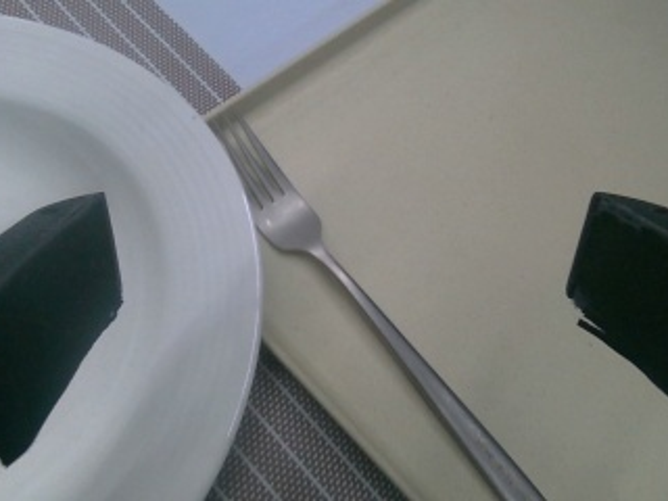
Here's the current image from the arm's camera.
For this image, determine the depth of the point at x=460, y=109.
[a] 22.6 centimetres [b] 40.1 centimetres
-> a
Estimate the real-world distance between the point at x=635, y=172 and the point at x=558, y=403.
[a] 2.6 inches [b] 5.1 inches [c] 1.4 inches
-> b
